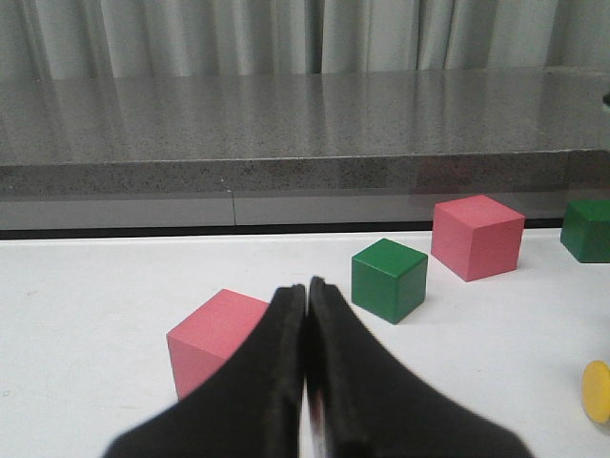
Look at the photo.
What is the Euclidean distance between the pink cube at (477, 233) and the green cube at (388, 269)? The direct distance between the pink cube at (477, 233) and the green cube at (388, 269) works out to 10.6 cm.
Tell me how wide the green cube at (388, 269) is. The real width of the green cube at (388, 269) is roughly 7.2 cm.
